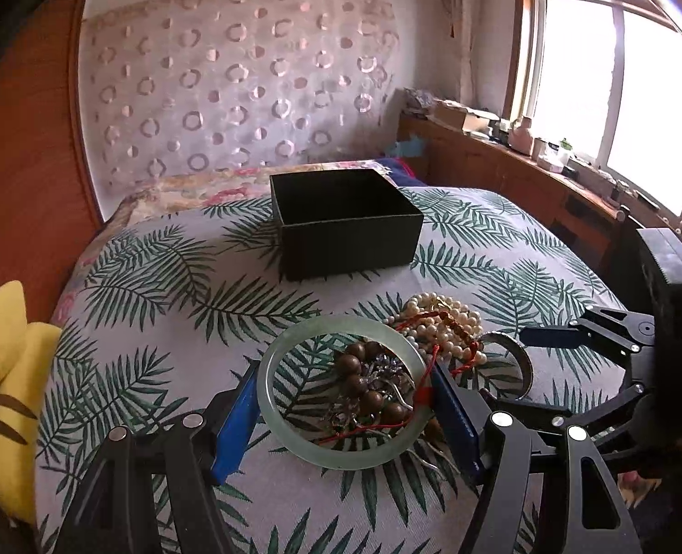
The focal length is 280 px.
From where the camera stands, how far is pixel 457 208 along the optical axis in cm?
39.8

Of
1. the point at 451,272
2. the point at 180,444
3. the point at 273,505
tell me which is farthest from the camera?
the point at 451,272

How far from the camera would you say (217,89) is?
147.6 cm

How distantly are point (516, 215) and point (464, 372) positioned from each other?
35.9cm

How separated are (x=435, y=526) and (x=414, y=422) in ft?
0.283

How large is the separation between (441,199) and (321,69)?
1856 mm

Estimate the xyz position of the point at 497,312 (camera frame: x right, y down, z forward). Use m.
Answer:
(0.147, 0.032, 0.233)

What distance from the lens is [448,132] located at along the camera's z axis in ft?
5.257

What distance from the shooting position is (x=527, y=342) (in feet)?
0.641

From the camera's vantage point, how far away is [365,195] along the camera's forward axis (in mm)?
338

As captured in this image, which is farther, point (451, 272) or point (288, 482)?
point (451, 272)

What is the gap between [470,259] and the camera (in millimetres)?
293

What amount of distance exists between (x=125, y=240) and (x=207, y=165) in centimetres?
181.8

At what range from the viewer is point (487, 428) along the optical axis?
64 mm

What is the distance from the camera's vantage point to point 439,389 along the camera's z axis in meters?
0.092

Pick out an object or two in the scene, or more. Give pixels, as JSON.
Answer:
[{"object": "jade bangle", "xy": [275, 411]}]

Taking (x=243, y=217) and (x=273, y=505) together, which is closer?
(x=273, y=505)

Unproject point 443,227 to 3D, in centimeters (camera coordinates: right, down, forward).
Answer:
(13.3, -6.6, 34.6)
